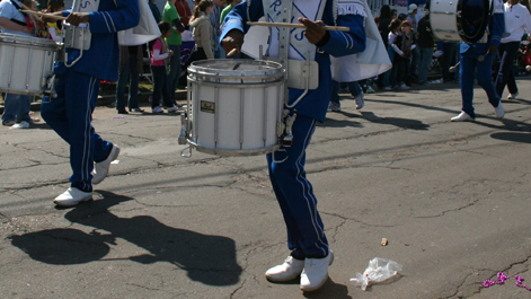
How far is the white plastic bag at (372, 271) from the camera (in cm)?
396.2
